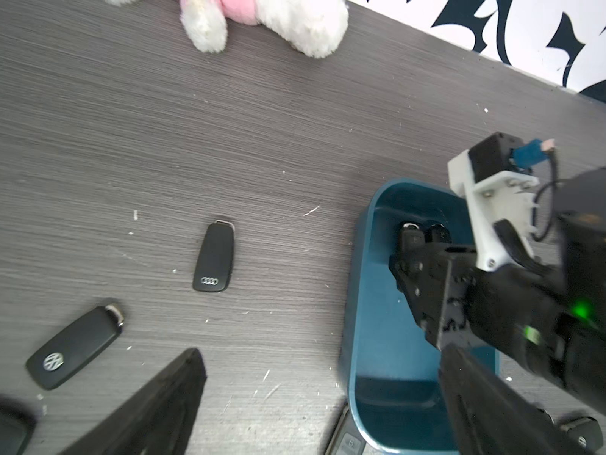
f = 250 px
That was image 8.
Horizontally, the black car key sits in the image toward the left.
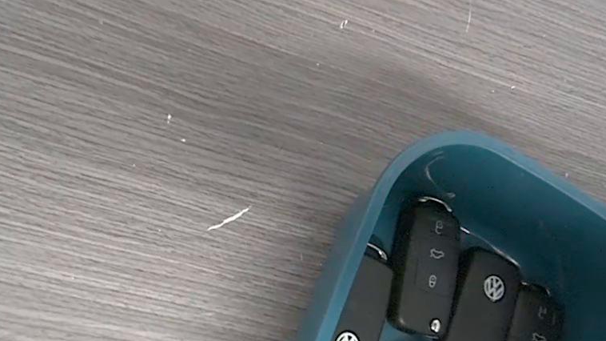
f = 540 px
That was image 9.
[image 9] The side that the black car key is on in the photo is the right.
